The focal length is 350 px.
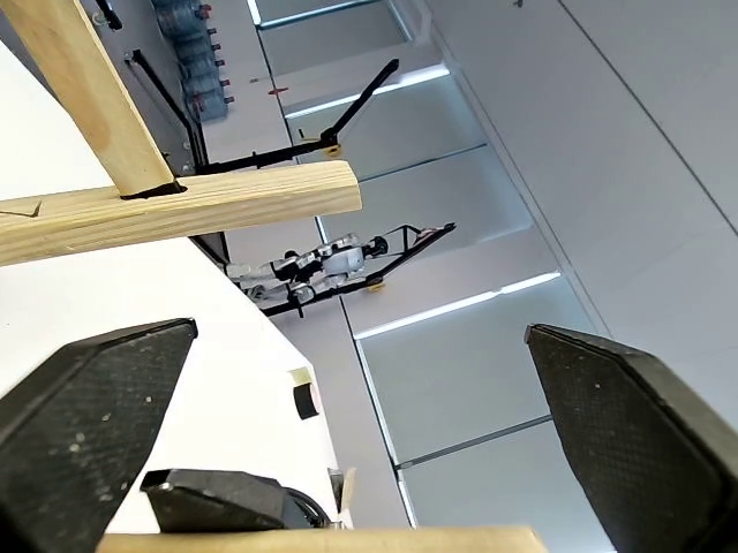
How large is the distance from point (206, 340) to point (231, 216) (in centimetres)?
37.5

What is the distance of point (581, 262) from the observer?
249.7 centimetres

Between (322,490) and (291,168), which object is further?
(322,490)

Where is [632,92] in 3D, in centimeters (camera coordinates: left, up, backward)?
(-137.5, 109.2, -182.4)

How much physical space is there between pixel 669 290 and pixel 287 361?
208.9 centimetres

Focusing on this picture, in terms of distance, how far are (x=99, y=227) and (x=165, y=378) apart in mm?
104

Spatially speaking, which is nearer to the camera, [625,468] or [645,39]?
[625,468]

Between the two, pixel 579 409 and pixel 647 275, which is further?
pixel 647 275

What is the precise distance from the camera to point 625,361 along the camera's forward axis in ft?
0.22

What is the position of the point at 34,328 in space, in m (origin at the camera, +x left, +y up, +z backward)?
(0.215, -0.017, -0.224)

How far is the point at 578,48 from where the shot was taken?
208.1 cm

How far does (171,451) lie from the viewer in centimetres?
33.5

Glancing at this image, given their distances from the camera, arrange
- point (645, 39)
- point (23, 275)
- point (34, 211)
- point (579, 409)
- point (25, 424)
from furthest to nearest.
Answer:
point (645, 39), point (23, 275), point (34, 211), point (579, 409), point (25, 424)

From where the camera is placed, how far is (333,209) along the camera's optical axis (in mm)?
170

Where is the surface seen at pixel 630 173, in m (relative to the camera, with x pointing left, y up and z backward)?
(-1.455, 0.716, -1.957)

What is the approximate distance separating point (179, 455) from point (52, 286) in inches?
7.61

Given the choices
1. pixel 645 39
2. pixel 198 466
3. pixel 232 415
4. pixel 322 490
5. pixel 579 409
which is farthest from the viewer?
pixel 645 39

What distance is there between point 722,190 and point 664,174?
0.949 ft

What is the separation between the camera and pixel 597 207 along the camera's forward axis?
2.24 meters

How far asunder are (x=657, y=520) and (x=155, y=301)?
16.90 inches

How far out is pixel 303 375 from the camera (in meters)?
0.98

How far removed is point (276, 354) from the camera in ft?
2.78

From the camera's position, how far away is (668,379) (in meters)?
0.06
